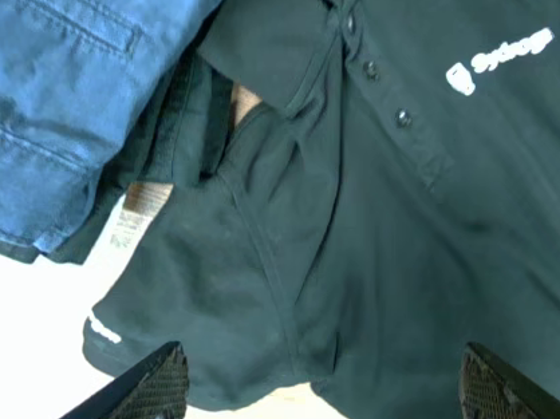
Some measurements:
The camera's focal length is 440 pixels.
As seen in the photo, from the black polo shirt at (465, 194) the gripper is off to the left.
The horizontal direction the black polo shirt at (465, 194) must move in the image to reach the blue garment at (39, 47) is left.
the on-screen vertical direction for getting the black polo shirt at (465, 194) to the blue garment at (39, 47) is up
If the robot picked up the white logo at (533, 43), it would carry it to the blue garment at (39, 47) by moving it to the left in the frame.
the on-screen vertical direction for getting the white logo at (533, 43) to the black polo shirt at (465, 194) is down
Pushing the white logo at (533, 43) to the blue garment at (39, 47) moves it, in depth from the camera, closer
